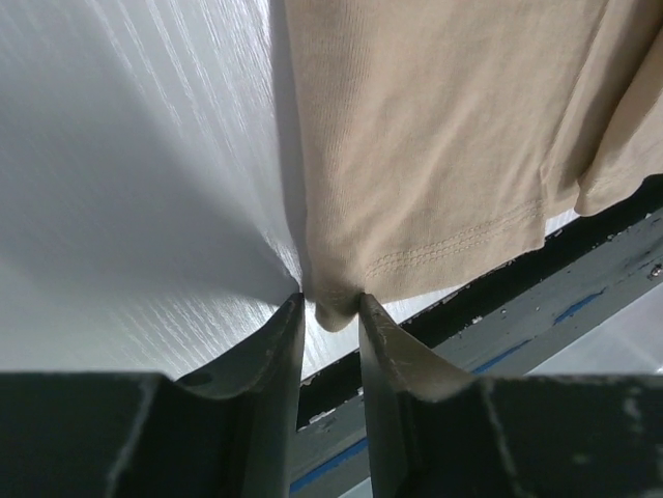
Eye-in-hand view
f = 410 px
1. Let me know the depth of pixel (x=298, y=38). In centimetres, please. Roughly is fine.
10 cm.
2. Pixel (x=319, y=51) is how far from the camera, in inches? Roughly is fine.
4 in.
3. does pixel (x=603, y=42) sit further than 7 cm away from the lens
Yes.
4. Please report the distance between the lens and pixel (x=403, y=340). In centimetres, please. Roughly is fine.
10 cm.
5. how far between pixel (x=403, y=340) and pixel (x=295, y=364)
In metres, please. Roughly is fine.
0.03 m.
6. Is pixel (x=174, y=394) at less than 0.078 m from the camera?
Yes.
